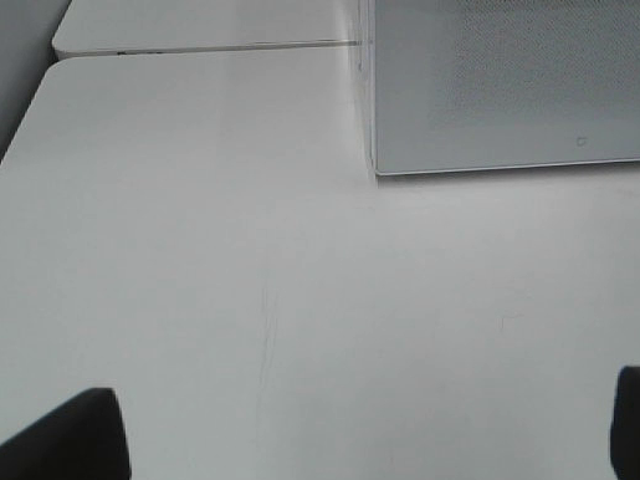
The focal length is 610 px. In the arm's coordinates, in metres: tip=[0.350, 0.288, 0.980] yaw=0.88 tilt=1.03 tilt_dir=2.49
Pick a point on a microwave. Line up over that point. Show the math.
Microwave: at (562, 87)
Spot straight below the gripper: below the image
Gap right in the image ≈ 0.137 m
Gap up in the image ≈ 0.344 m
Image right, in the arm's axes = (cos(yaw), sin(yaw)) = (cos(0.88), sin(0.88)) = (0.637, 0.771)
Image up, in the arm's axes = (-sin(yaw), cos(yaw)) = (-0.771, 0.637)
Move = gap right × image right + gap up × image up = 0.137 × (0.637, 0.771) + 0.344 × (-0.771, 0.637) = (-0.178, 0.325) m
New position = tip + move = (0.350, 0.288) + (-0.178, 0.325) = (0.172, 0.613) m
Distance to move = √((-0.178)² + 0.325²) = 0.371 m
Lined up already (within 0.02 m)? 0.371 ≥ 0.02, so no
